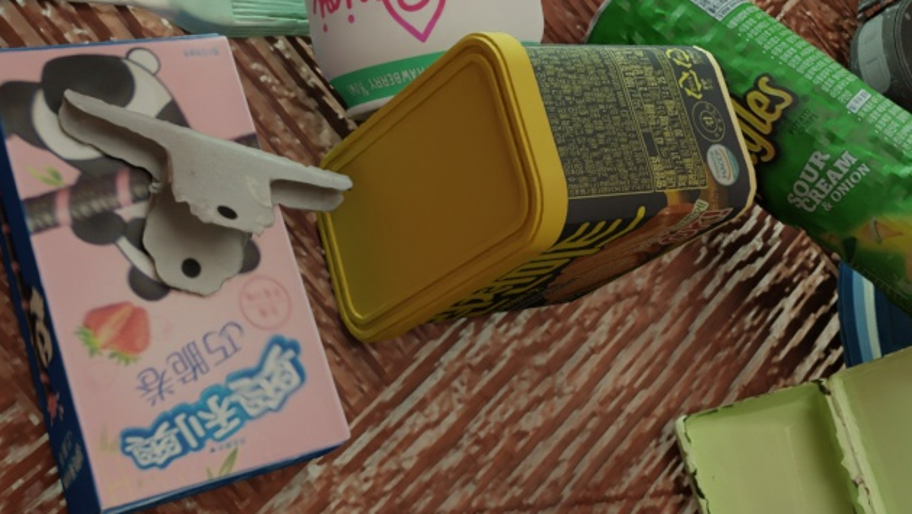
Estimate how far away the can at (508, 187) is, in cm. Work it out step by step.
Opposite edges: (316, 220), (735, 115)
Real span ≈ 15.5 cm
Apparent span = √((735 − 316)² + (220 − 115)²) = 432 px
Focal length ≈ 1330 px
Depth = focal length × real span / apparent span = 1330 × 15.5 / 432 = 47.7 cm
